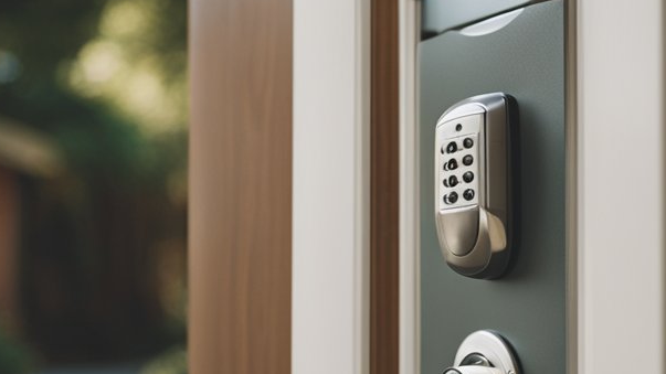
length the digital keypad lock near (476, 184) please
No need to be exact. 121 mm
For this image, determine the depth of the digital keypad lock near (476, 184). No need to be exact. 811 mm
